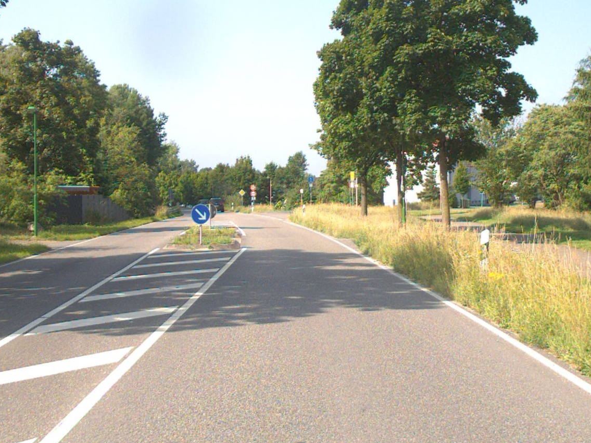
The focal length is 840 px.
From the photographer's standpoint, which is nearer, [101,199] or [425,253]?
[425,253]

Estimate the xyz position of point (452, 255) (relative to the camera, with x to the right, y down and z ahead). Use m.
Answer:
(2.92, 0.61, 15.57)

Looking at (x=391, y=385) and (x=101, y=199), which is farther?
(x=101, y=199)

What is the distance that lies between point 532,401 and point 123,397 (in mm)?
3261

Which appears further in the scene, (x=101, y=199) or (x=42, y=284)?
(x=101, y=199)

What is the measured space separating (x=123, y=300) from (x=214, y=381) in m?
6.37

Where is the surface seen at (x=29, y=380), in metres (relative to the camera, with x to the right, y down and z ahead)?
(-2.30, 1.31, 7.36)

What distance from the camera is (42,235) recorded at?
1353 inches

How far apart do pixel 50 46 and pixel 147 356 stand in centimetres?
3333

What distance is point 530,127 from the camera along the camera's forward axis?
53.9 meters

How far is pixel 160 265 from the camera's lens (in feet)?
65.4

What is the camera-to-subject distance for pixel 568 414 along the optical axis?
20.6 ft

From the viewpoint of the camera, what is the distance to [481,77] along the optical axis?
24.5m

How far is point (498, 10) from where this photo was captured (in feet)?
81.0

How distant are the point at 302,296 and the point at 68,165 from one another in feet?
91.9

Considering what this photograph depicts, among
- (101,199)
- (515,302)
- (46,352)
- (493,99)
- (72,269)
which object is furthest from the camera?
(101,199)

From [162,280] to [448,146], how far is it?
15.4 meters

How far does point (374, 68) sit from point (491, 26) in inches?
148

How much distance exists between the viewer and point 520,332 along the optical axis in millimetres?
10013

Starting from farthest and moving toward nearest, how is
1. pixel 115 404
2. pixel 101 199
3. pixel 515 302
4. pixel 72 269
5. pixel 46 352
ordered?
pixel 101 199
pixel 72 269
pixel 515 302
pixel 46 352
pixel 115 404

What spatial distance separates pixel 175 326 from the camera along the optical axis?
10.5 metres

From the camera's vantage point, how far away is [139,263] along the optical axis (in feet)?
69.0

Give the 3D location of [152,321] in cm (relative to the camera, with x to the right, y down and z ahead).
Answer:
(-185, 123, 1093)
